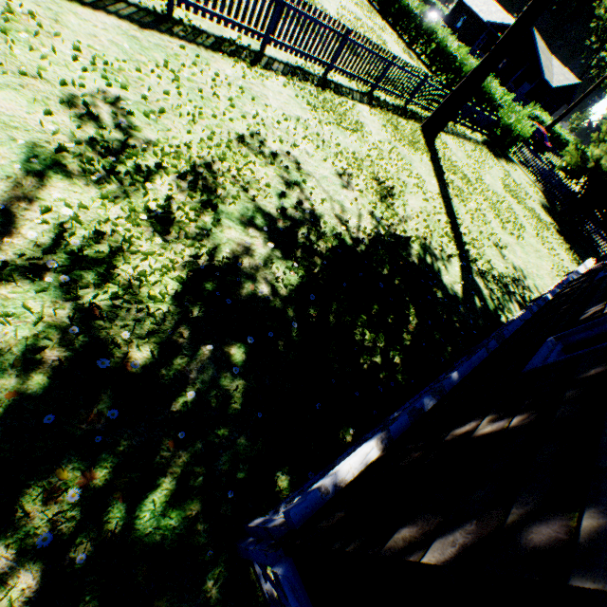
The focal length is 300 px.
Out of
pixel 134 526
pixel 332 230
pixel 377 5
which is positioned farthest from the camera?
pixel 377 5

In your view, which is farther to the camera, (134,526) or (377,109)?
(377,109)

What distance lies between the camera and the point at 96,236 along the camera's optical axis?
337 cm

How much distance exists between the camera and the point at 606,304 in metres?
3.36

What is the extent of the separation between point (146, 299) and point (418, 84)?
14.4 m

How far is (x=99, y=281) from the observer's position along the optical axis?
3146 mm

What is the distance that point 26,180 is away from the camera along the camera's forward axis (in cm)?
329

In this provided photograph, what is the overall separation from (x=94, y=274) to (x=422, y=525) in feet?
11.5

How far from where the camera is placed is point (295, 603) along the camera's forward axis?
1.74m

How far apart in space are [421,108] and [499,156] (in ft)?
28.7

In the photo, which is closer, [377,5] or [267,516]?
[267,516]

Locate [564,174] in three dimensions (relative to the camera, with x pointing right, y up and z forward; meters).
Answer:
(16.20, 8.02, 18.81)

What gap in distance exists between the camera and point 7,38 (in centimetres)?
407

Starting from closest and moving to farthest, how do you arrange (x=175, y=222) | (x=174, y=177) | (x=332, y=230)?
(x=175, y=222) → (x=174, y=177) → (x=332, y=230)

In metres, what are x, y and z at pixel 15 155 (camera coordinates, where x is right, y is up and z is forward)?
(-3.20, 1.65, 3.38)

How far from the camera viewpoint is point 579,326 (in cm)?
302

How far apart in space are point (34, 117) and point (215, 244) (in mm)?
2615

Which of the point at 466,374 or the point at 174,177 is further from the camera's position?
the point at 174,177

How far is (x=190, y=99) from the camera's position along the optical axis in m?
5.58

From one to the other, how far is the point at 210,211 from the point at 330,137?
16.1ft

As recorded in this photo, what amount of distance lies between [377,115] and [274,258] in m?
9.20

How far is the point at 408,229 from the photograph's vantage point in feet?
24.3

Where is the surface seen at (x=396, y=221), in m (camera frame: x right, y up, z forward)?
(2.21, 1.94, 7.18)
